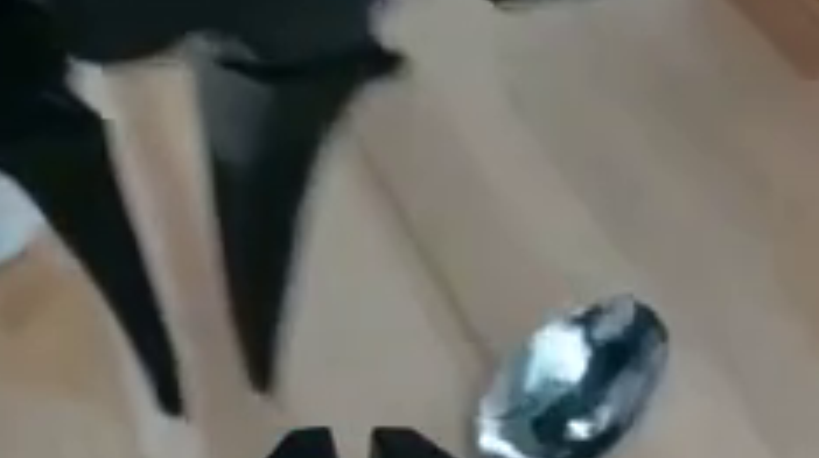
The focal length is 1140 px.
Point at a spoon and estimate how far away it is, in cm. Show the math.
Position in the image: (575, 382)
Endpoints: (524, 347), (618, 441)
Size in the image = sqrt((618 - 524)^2 + (441 - 347)^2) = 133 px
Physical size: about 3.4 cm
Depth = focal length * physical size / size in the image = 1140 * 3.4 / 133 = 29.1 cm
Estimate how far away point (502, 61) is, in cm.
39.2
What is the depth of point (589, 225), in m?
0.345
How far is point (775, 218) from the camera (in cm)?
33.8
